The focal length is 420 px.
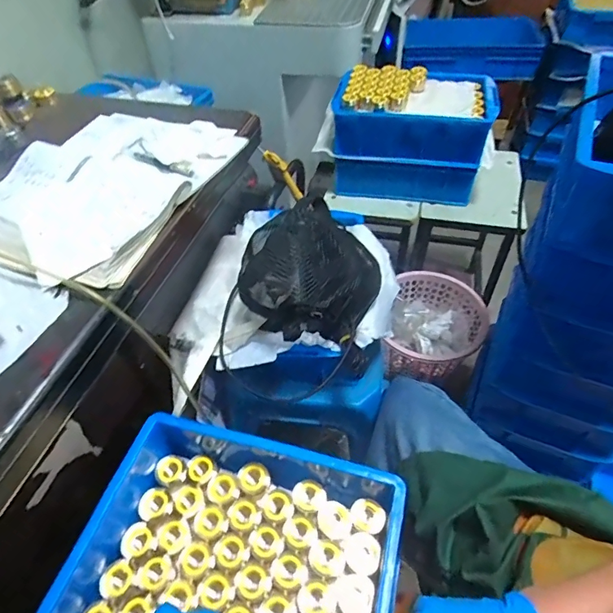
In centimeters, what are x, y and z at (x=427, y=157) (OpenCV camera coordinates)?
(29.1, -35.9, 101.9)

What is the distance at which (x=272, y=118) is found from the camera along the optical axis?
1.330m

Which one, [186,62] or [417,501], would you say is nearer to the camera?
[417,501]

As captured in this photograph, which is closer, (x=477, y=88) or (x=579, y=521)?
(x=579, y=521)

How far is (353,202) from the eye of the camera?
104.2 cm

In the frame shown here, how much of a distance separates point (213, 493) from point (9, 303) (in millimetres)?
328

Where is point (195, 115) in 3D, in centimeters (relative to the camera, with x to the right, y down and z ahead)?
(-18.7, -32.1, 71.2)

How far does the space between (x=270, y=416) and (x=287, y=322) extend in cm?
20.1

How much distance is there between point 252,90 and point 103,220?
0.883m

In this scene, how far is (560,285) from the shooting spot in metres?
0.558

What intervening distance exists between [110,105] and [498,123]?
63.84 inches

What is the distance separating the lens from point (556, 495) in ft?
1.507

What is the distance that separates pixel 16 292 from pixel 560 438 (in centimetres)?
85.5

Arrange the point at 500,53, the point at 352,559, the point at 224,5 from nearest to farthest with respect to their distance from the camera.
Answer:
1. the point at 352,559
2. the point at 224,5
3. the point at 500,53

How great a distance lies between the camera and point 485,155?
103.3cm

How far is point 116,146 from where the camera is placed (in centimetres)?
60.5

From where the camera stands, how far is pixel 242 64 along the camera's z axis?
1.153 metres

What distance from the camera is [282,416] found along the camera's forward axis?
29.61 inches

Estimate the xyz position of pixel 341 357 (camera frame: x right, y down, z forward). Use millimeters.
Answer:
(52, 77, 635)

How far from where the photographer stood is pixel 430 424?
599mm

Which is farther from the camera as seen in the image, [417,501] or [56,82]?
[56,82]

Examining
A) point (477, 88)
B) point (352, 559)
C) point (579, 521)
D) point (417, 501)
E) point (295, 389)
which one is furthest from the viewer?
point (477, 88)

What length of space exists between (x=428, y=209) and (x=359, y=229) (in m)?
0.316
